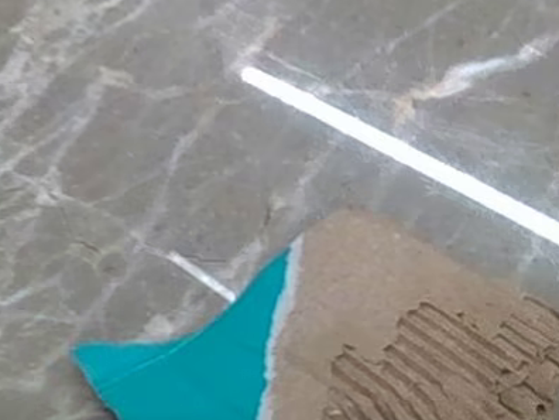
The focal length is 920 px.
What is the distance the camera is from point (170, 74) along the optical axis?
24.6 cm

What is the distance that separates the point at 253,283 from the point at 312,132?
0.186 ft

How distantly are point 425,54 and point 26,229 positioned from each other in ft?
0.376

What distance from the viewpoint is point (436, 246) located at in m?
0.212

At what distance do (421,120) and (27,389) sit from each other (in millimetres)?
116

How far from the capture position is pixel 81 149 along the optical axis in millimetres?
232

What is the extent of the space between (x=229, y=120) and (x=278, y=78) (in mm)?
19

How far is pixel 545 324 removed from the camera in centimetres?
18.6

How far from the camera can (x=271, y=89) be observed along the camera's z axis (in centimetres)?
24.2

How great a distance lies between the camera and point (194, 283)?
21.0cm

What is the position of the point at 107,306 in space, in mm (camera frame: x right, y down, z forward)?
(-40, 22, 207)

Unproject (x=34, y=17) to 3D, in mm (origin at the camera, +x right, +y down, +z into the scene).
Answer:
(-72, -56, 260)

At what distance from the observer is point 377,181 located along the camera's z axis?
0.224 meters

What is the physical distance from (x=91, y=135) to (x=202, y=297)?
0.188 feet

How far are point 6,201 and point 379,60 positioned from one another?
0.105 meters

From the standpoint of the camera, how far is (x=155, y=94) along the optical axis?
0.794ft

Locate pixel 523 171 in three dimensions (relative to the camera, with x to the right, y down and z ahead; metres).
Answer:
(0.058, -0.009, 0.225)

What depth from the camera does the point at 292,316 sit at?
184 mm
